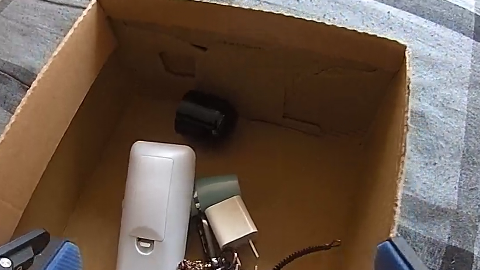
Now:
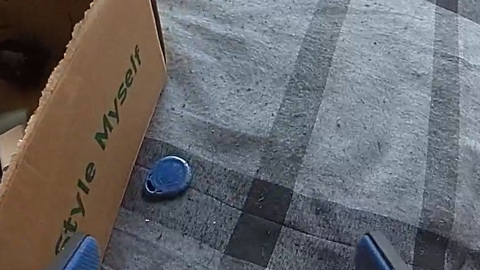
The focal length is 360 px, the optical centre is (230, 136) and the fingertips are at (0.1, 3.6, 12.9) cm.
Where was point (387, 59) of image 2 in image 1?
out of view
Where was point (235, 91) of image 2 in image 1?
[425, 165]
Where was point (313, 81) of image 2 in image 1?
[478, 157]
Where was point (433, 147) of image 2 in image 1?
out of view
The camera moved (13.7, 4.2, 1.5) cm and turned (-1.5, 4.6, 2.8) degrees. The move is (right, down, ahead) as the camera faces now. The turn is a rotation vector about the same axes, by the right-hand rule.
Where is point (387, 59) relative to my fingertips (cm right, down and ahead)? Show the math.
Same point in image 1: out of view, so can't triangulate
Estimated depth ~ 27.8 cm
Right of the camera ~ 13.2 cm
Down from the camera ~ -6.5 cm
From the fingertips = (right, down, depth) - fingertips = (13.2, -6.5, 27.8) - (0.1, 3.6, 12.9) = (13.1, -10.1, 14.9) cm
Would closing now pinch that exact spot? no
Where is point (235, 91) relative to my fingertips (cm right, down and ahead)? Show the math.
Same point in image 1: (425, 165)
Lens distortion: too large to triangulate
Estimated depth ~ 26.5 cm
Right of the camera = (x - centre x) * depth / focal length = (235 - 230) * 26.5 / 360 = 0.4 cm
Down from the camera = (y - centre y) * depth / focal length = (91 - 136) * 26.5 / 360 = -3.3 cm
From the fingertips = (right, down, depth) - fingertips = (0.4, -3.3, 26.5) - (0.1, 3.6, 12.9) = (0.3, -6.9, 13.6) cm
Would closing now pinch that exact spot? no
